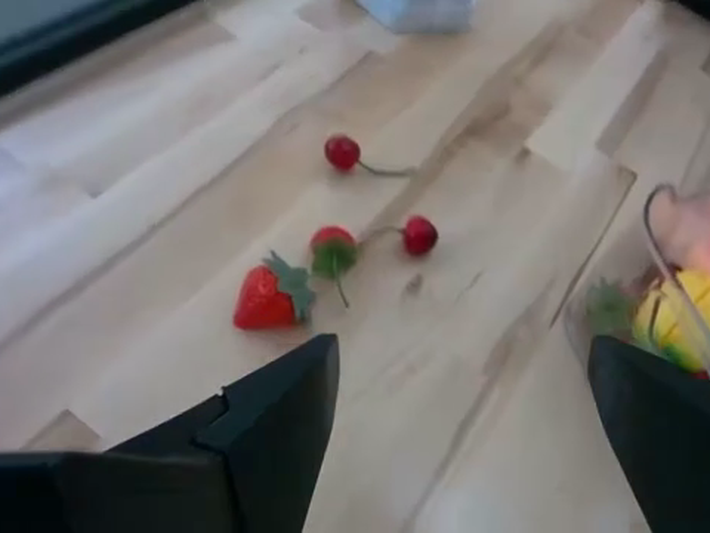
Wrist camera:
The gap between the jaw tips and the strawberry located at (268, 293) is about 0.162 m.
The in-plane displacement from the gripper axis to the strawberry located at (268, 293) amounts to 0.089 m to the left and 0.039 m down.
